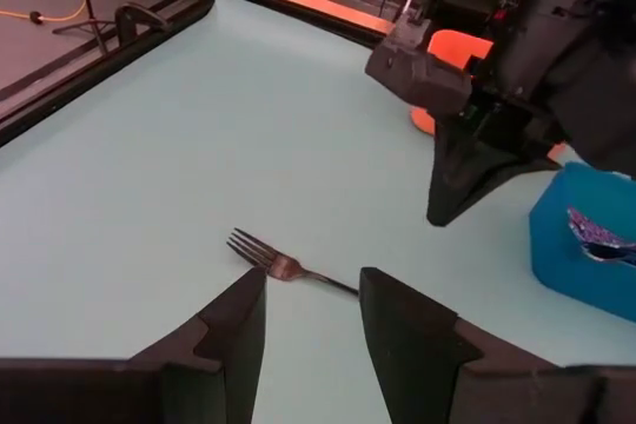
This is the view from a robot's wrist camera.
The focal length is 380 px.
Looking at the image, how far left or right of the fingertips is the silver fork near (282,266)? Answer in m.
Left by 0.006 m
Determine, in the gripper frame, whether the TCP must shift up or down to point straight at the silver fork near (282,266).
Down
